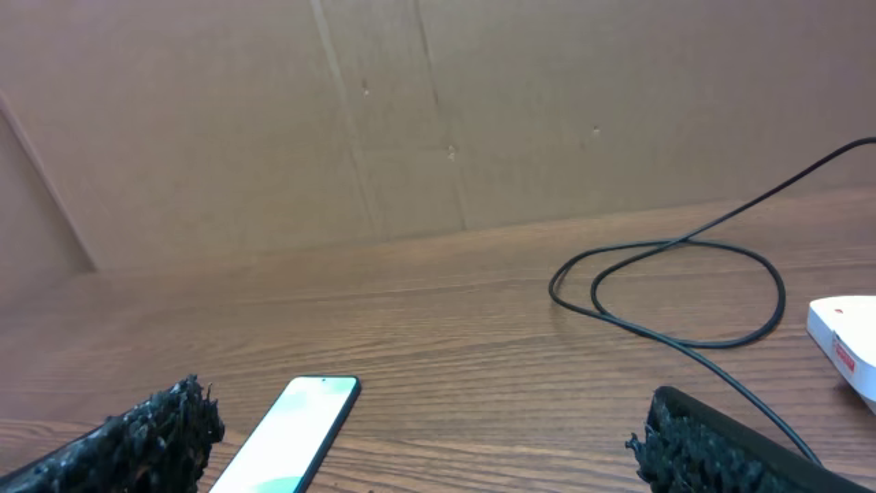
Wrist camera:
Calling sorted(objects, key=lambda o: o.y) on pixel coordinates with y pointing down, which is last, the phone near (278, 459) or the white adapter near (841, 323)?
the phone
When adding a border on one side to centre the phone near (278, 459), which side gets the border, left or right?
left
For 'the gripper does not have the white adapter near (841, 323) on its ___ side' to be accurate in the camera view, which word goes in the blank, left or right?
left
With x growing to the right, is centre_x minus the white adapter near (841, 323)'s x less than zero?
yes
